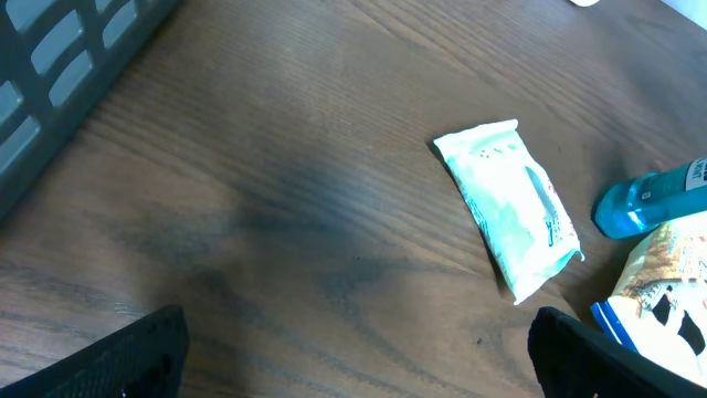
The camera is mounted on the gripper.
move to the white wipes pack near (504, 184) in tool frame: right: 4.0 inches, down: 1.0 inches, forward: 5.9 inches
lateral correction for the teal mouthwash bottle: right
